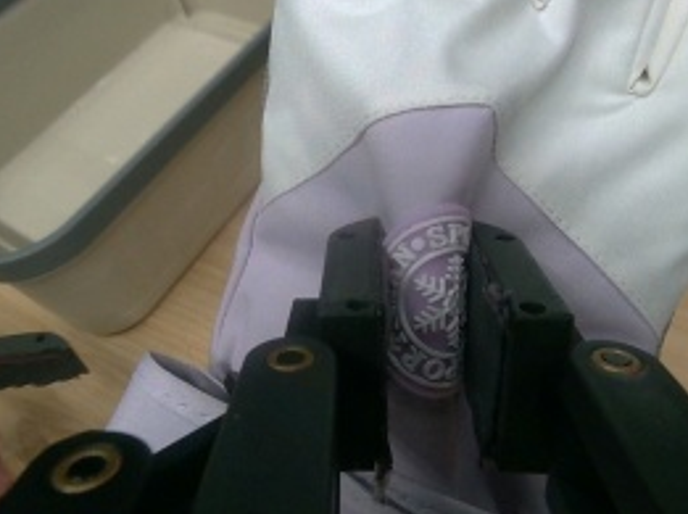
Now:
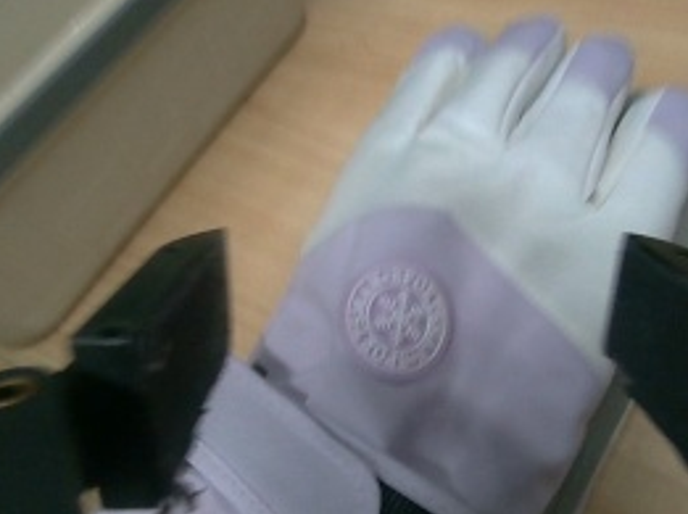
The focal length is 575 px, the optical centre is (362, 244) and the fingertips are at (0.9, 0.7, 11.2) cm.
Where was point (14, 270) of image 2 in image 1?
[128, 268]
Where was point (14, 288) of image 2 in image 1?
[124, 283]
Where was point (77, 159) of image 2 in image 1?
[186, 180]
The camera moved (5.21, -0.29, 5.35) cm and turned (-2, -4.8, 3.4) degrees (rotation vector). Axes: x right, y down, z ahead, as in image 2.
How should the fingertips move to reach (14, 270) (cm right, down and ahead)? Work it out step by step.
In image 1: (128, 268)
Lens distortion: small
With the camera's turn undone = (128, 268) rotated by (2, 4.8, -3.4) degrees = (184, 260)
Disparity in x = 184 - 14 = 170 px
Pixels from centre = 184 - 362 = -178 px
Depth = (focal length * move right - pixels from centre * move ahead) / disparity = (575 * 5.21 - (-178) * 5.35) / 170 = (2995.75 - (-952.3)) / 170 = 3948.05 / 170 = 23.2 cm
Right of the camera ≈ -14.2 cm
Down from the camera ≈ 1.0 cm
Offset = (right, down, depth) - fingertips = (-14.2, 1.0, 23.2) - (0.9, 0.7, 11.2) = (-15.1, 0.3, 12.0) cm
Would the fingertips close on that exact spot? no
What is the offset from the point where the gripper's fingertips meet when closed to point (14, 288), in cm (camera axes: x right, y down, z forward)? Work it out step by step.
In image 1: (124, 283)
Lens distortion: small
With the camera's turn undone = (124, 283) rotated by (2, 4.8, -3.4) degrees = (181, 274)
Disparity in x = 181 - 14 = 167 px
Pixels from centre = 181 - 362 = -181 px
Depth = (focal length * move right - pixels from centre * move ahead) / disparity = (575 * 5.21 - (-181) * 5.35) / 167 = (2995.75 - (-968.35)) / 167 = 3964.1 / 167 = 23.7 cm
Right of the camera = (x - centre x) * depth / focal length = (14 - 362) * 23.7 / 575 = -14.3 cm
Down from the camera = (y - centre y) * depth / focal length = (288 - 244) * 23.7 / 575 = 1.8 cm
Offset = (right, down, depth) - fingertips = (-14.3, 1.8, 23.7) - (0.9, 0.7, 11.2) = (-15.2, 1.1, 12.5) cm
Would the fingertips close on that exact spot? no
